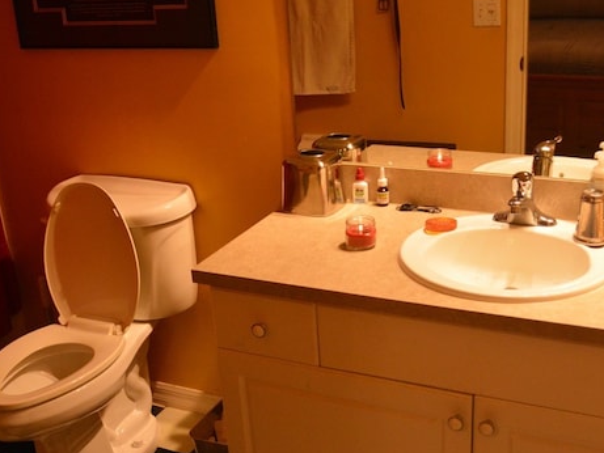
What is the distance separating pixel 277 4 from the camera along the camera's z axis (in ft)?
6.58

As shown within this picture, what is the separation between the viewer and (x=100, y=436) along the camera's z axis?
7.14 feet

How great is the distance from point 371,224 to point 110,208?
74 centimetres

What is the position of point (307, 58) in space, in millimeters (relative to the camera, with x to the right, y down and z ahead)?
(14, -440, 2044)

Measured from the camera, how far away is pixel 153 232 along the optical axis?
2.16 metres

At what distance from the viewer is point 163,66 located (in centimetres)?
219

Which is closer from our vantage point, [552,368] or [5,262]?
[552,368]

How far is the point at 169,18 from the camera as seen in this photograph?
83.5 inches

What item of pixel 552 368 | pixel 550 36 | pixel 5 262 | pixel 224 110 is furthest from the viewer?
pixel 5 262

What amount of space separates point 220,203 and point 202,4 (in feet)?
1.82

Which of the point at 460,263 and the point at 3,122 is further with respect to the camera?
the point at 3,122

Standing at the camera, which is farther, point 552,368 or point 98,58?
point 98,58

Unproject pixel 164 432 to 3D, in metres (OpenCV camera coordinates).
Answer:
(-0.44, 0.66, 2.48)

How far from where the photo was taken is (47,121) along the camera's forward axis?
2418 millimetres

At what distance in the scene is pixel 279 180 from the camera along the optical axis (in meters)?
2.15

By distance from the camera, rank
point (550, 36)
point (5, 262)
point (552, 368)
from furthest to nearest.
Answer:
1. point (5, 262)
2. point (550, 36)
3. point (552, 368)

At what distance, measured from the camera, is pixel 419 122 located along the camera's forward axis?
1.96 meters

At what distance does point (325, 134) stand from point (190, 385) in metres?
0.99

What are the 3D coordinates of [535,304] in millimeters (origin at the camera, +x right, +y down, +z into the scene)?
(431, 144, 1438)

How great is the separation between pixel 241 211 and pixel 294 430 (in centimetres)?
72

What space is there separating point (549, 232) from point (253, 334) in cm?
70

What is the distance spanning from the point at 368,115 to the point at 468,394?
2.63 feet

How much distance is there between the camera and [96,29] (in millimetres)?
2234
